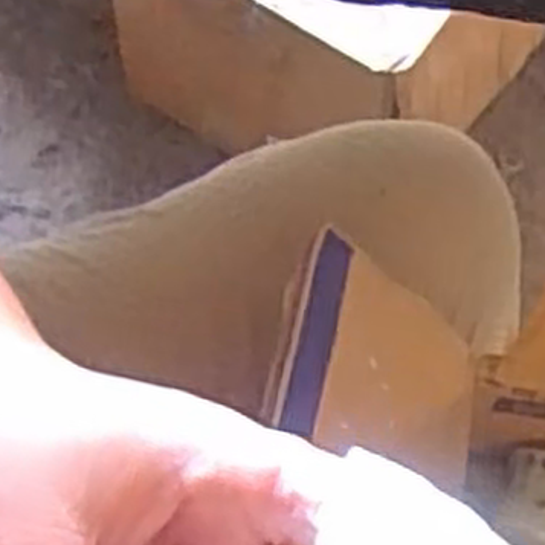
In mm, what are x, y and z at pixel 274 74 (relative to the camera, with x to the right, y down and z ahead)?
(1, -162, 957)

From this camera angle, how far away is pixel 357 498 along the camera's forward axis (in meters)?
0.238

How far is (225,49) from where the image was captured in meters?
0.972

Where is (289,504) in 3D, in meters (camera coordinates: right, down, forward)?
(0.003, 0.046, 0.241)

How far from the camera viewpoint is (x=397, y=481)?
23.8 centimetres

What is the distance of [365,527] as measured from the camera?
234 millimetres

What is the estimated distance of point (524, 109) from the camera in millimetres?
1235

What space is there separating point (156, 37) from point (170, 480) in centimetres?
81.6

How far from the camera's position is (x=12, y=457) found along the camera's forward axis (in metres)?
0.263

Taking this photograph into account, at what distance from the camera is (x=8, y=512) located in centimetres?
25.3

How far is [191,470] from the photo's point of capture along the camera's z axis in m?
0.248

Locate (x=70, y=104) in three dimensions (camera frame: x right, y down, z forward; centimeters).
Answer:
(-20.9, -17.4, 120.9)

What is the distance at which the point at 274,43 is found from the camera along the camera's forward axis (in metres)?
0.944

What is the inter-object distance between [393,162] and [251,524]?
338mm
